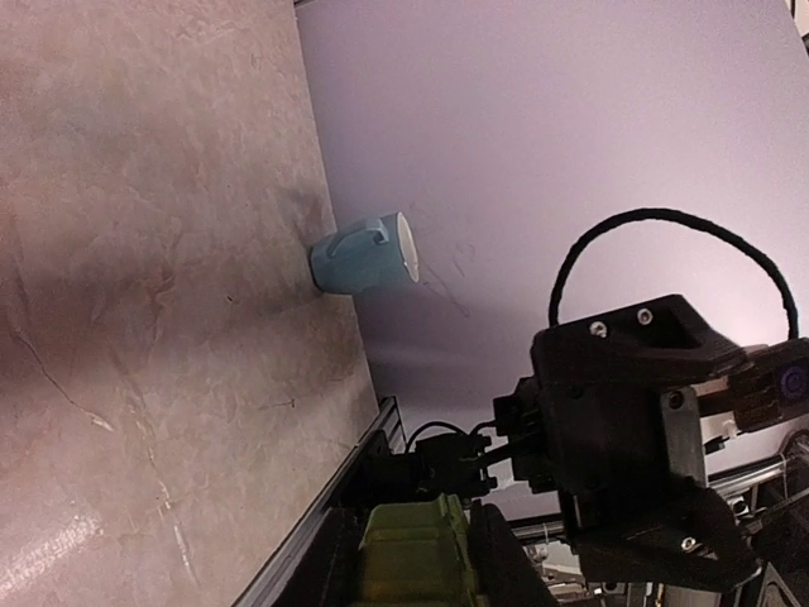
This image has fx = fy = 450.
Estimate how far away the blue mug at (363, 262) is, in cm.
49.8
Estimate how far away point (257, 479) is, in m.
0.313
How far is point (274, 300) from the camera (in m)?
0.409
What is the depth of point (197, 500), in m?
0.243
